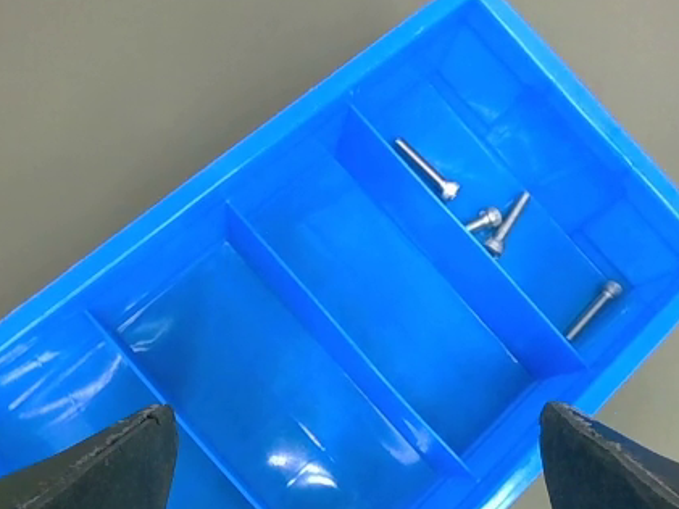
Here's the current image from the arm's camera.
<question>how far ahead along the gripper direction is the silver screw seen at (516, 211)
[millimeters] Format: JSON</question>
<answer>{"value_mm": 227}</answer>
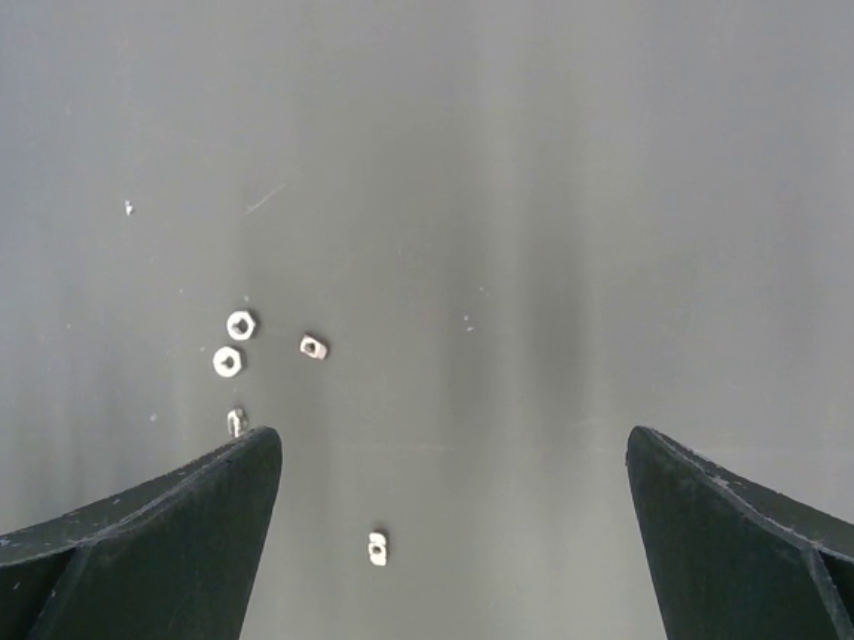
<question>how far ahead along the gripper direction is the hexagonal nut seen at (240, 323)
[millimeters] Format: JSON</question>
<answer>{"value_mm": 119}</answer>
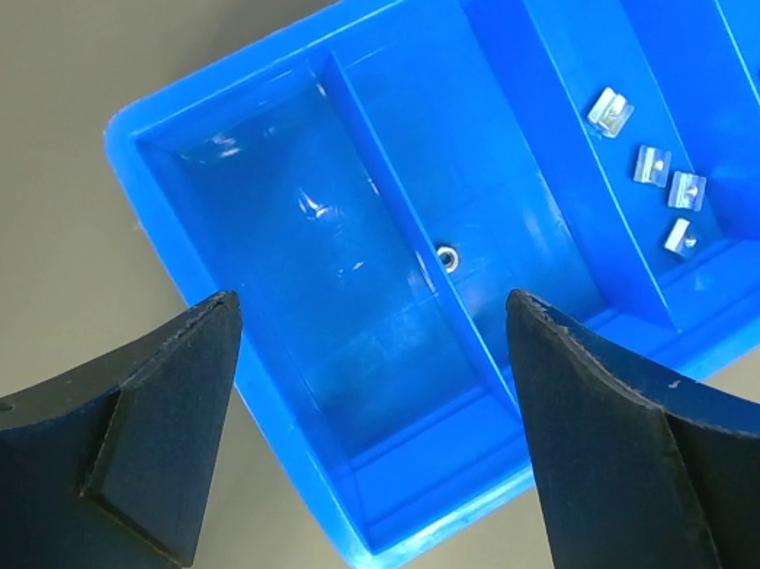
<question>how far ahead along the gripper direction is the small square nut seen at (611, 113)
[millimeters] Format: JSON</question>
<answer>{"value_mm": 161}</answer>
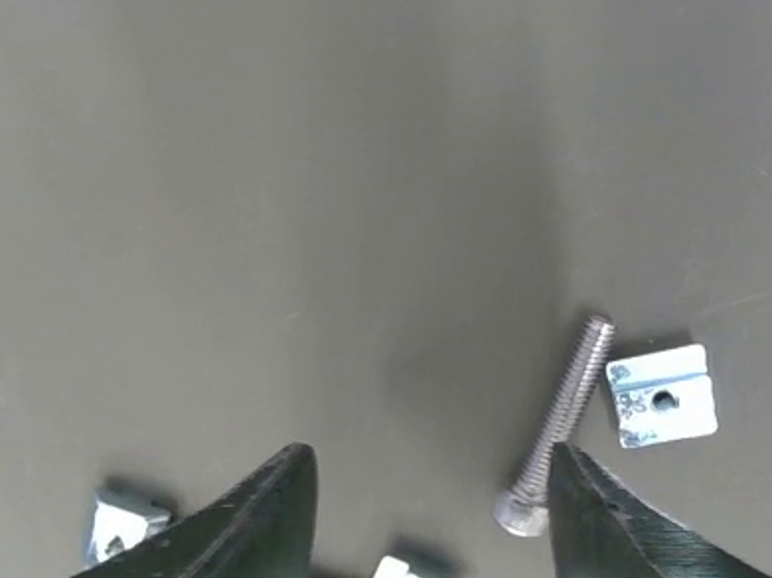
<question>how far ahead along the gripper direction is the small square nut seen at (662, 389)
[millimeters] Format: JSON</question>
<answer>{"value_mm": 14}</answer>
